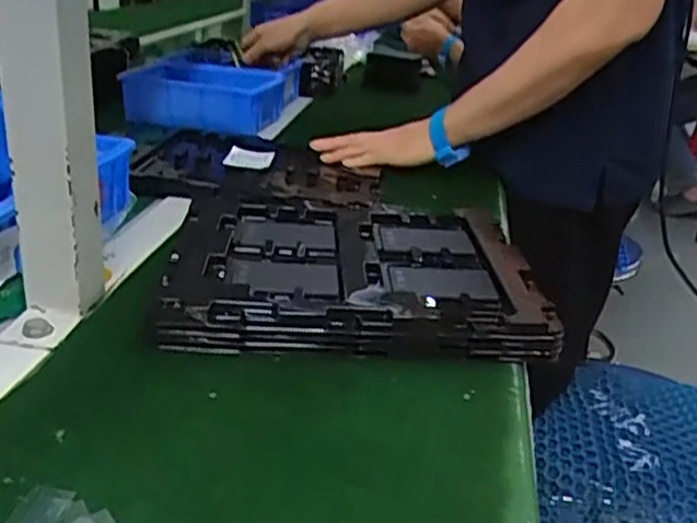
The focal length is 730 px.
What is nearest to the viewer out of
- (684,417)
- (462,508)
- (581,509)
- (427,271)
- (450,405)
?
(462,508)

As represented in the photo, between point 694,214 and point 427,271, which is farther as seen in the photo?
point 694,214

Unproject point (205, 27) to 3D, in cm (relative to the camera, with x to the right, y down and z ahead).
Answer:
(-42.0, -68.5, 213.5)

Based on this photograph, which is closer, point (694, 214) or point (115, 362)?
point (115, 362)

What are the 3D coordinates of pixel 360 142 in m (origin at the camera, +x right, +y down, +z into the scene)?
(0.014, -0.136, 0.832)

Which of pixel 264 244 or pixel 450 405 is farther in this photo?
pixel 264 244

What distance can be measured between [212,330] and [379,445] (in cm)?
13.6

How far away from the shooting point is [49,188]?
1.494 ft

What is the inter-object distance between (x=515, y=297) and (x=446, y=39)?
0.82 metres

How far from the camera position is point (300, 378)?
0.45 m

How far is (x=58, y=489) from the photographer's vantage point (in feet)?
1.15

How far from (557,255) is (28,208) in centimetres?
64.5

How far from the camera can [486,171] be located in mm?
849

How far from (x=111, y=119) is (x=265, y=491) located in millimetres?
876

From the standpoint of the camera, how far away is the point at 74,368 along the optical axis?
43.9cm

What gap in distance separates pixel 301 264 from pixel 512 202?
0.37 metres

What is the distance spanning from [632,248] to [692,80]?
0.96 meters

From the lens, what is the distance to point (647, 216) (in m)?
2.10

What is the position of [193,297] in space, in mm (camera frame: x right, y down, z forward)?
(-102, 23, 480)

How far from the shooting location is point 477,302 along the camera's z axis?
50.2 cm

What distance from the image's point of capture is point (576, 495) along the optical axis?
87.4cm

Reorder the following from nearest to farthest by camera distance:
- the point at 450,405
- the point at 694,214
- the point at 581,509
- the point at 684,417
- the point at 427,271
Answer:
the point at 450,405
the point at 427,271
the point at 581,509
the point at 684,417
the point at 694,214

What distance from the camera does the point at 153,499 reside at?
13.67 inches
